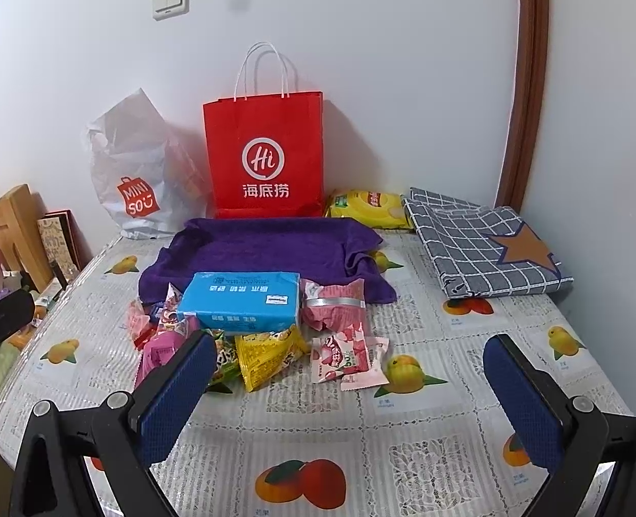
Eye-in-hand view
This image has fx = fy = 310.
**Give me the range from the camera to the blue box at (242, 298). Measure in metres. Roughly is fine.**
0.38 metres

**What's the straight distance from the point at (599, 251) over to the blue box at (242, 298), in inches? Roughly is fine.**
23 inches

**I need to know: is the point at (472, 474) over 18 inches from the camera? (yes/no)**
no

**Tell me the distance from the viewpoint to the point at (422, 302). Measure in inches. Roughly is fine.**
17 inches

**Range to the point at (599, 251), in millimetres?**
378 millimetres

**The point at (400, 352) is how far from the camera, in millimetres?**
371 millimetres

